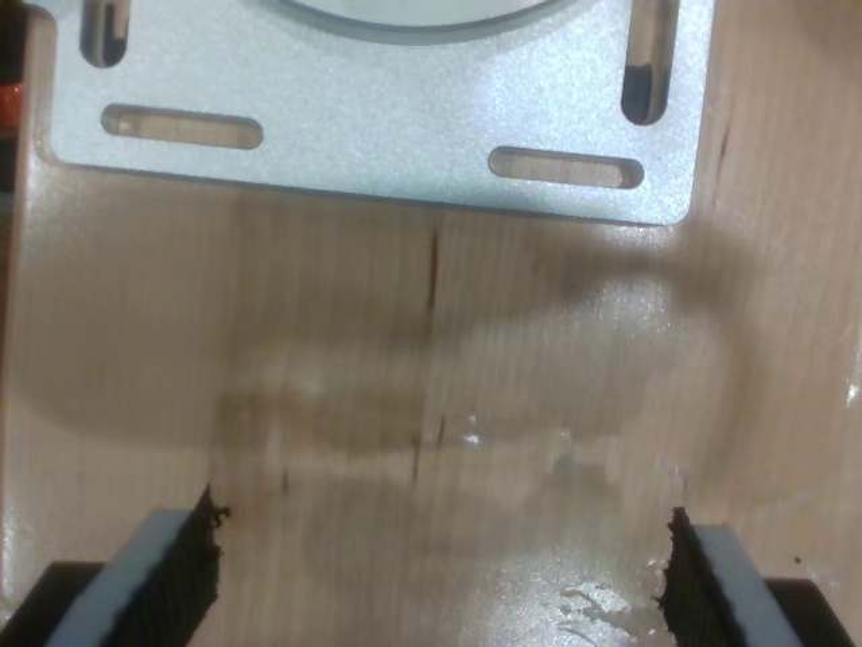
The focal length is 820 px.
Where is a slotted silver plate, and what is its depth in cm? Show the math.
Location: (392, 150)
Opposite edges: (53, 111), (701, 111)
Size in pixels = 701 - 53 = 648 px
Physical size ≈ 12.9 cm
Distance from the camera = focal length · physical size / size in pixels = 820 · 12.9 / 648 = 16.3 cm
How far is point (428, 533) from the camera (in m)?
0.178
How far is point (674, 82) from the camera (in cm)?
16.6
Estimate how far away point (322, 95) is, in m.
0.164
